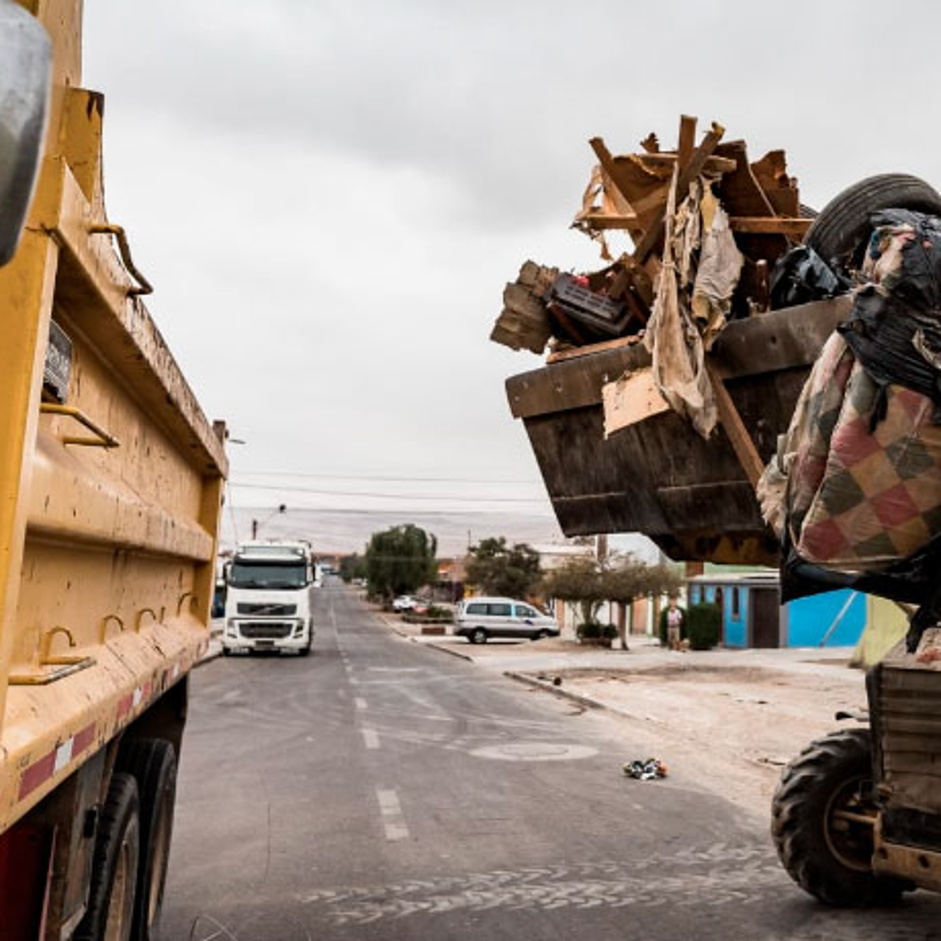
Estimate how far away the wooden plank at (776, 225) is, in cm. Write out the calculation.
Edge pixels: (730, 221), (810, 226)
Actual span ≈ 35.4 cm
Apparent span = sqrt((810 - 730)^2 + (226 - 221)^2) = 80 px
Focal length ≈ 1090 px
Distance = focal length * actual span / apparent span = 1090 * 35.4 / 80 = 482.3 cm
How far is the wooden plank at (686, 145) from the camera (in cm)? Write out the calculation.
Edge pixels: (689, 115), (683, 175)
Actual span ≈ 26.1 cm
Apparent span = sqrt((689 - 683)^2 + (175 - 115)^2) = 60 px
Distance = focal length * actual span / apparent span = 1090 * 26.1 / 60 = 474.1 cm
